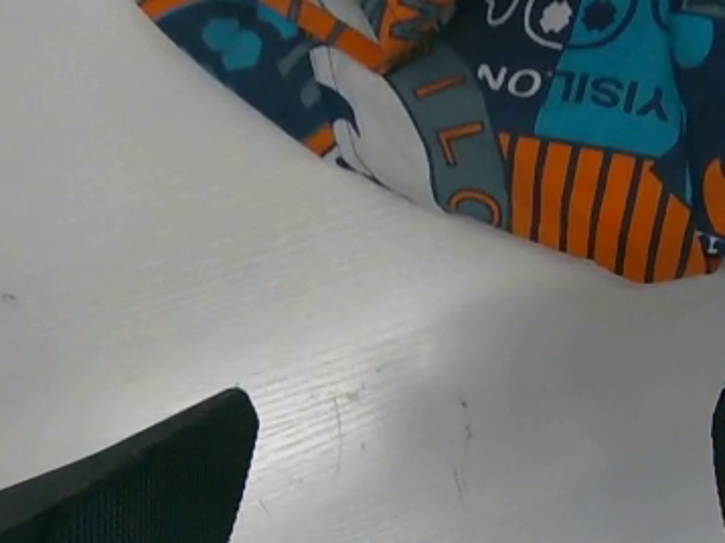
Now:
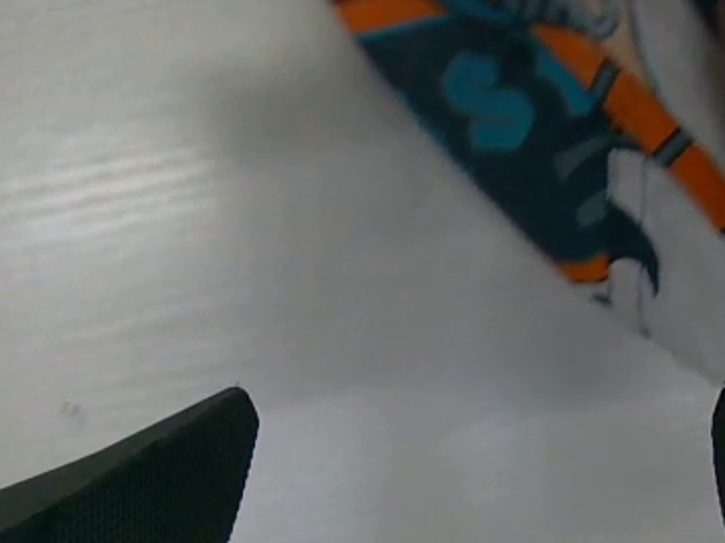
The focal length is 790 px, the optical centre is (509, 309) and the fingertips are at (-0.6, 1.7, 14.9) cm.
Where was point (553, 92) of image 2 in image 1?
[271, 26]
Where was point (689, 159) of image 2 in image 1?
[347, 35]
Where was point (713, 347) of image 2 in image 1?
[404, 162]
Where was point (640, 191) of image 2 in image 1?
[330, 69]
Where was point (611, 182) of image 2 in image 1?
[315, 70]
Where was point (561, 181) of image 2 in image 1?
[284, 77]
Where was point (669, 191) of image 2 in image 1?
[344, 61]
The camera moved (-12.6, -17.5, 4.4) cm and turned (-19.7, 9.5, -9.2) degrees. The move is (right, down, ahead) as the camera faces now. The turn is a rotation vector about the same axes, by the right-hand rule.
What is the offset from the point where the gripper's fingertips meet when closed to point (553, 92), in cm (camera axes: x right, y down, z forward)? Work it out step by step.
In image 1: (271, 26)
Lens distortion: small
Without the rotation = (271, 26) rotated by (19.7, -9.5, 9.2) degrees = (132, -441)
Shift in y = -441 - 92 = -533 px
Pixels from centre = -441 - 309 = -750 px
Depth = (focal length * move down - pixels from centre * move ahead) / shift = (790 * (-17.5) - (-750) * 4.4) / (-533) = (-13825 - (-3300)) / (-533) = -10525 / (-533) = 19.7 cm
Right of the camera = (x - centre x) * depth / focal length = (553 - 509) * 19.7 / 790 = 1.1 cm
Down from the camera = (y - centre y) * depth / focal length = (92 - 309) * 19.7 / 790 = -5.4 cm
Offset = (right, down, depth) - fingertips = (1.1, -5.4, 19.7) - (-0.6, 1.7, 14.9) = (1.7, -7.1, 4.8) cm
Would closing now pinch that exact spot? no
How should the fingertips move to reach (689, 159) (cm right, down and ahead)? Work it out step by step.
In image 1: (347, 35)
Lens distortion: small
Without the rotation = (347, 35) rotated by (19.7, -9.5, 9.2) degrees = (235, -397)
Shift in y = -397 - 159 = -556 px
Pixels from centre = -397 - 309 = -706 px
Depth = (focal length * move down - pixels from centre * move ahead) / shift = (790 * (-17.5) - (-706) * 4.4) / (-556) = (-13825 - (-3106.4)) / (-556) = -10718.6 / (-556) = 19.3 cm
Right of the camera = (x - centre x) * depth / focal length = (689 - 509) * 19.3 / 790 = 4.4 cm
Down from the camera = (y - centre y) * depth / focal length = (159 - 309) * 19.3 / 790 = -3.7 cm
Offset = (right, down, depth) - fingertips = (4.4, -3.7, 19.3) - (-0.6, 1.7, 14.9) = (5.0, -5.4, 4.4) cm
Would closing now pinch that exact spot? no
